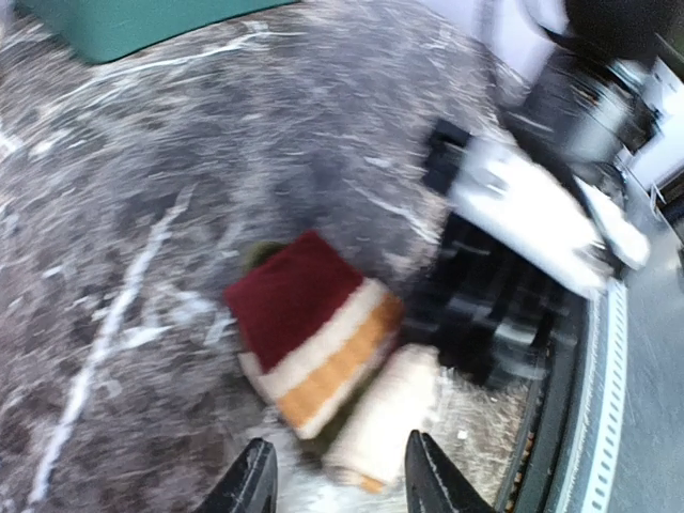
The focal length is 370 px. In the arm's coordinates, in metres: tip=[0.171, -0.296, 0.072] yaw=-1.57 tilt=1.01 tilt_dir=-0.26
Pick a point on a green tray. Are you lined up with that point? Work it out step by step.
Green tray: at (105, 31)
Where the gripper would land if lowered vertically: (282, 451)
Error right in the picture ≈ -0.152 m
Error up in the picture ≈ 0.223 m
Picture right, in the arm's axes = (cos(yaw), sin(yaw)) = (cos(-1.57), sin(-1.57)) = (0.001, -1.000)
Picture up, in the arm's axes = (-sin(yaw), cos(yaw)) = (1.000, 0.001)
Move = error right * picture right + error up * picture up = -0.152 * (0.001, -1.000) + 0.223 * (1.000, 0.001) = (0.223, 0.152) m
New position = tip + move = (0.171, -0.296) + (0.223, 0.152) = (0.394, -0.144) m
Length of the move = sqrt(0.223^2 + 0.152^2) = 0.270 m
Lined up (within 0.02 m)? 0.270 >= 0.02, so no
